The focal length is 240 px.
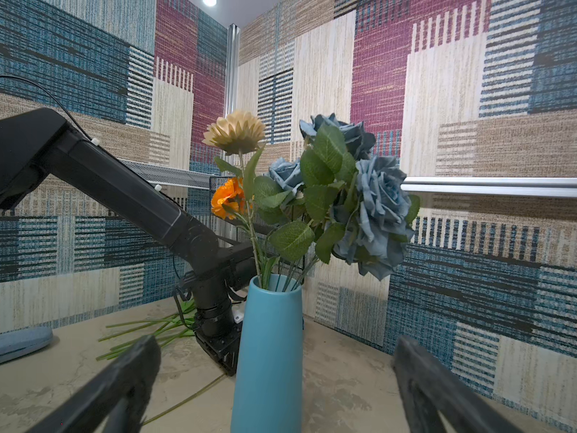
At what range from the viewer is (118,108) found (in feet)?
2.202

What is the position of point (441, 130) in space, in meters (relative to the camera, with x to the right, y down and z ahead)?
(0.334, -0.176, 0.550)

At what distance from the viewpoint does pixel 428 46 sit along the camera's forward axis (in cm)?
55.3

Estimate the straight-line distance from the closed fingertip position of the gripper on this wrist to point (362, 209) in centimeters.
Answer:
17.3

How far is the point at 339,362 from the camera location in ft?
1.773

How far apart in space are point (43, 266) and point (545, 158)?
1.105m

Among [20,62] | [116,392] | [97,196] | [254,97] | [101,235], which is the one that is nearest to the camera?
[116,392]

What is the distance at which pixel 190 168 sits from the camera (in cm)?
86.7

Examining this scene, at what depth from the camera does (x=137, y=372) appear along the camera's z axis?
7.9 centimetres

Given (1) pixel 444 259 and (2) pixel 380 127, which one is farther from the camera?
(2) pixel 380 127

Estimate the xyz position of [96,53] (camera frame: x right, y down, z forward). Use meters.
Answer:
(-0.515, -0.407, 0.619)

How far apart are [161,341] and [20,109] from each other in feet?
1.942

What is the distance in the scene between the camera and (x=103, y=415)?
0.211 ft

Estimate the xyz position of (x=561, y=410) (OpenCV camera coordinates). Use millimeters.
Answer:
(477, 318, 456)

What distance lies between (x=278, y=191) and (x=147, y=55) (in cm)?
75.2

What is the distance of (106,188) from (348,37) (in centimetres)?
67.8

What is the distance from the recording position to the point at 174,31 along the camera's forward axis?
773mm

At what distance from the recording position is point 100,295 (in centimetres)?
68.3

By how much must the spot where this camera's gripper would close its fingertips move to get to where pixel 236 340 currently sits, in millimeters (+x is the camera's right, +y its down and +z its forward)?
(-87, 154, 329)

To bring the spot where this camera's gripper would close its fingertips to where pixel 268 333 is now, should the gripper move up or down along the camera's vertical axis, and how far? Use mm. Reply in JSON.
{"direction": "down", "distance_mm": 83}

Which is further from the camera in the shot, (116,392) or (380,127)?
(380,127)

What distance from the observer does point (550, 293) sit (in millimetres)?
466

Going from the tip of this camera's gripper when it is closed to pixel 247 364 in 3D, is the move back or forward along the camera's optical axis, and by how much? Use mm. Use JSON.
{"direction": "forward", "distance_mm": 212}

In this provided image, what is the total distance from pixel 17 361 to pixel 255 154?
1.960 ft

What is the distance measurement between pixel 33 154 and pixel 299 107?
657 mm

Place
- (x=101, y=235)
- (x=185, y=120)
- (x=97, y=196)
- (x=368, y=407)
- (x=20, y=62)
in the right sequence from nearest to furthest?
(x=97, y=196) → (x=368, y=407) → (x=20, y=62) → (x=101, y=235) → (x=185, y=120)
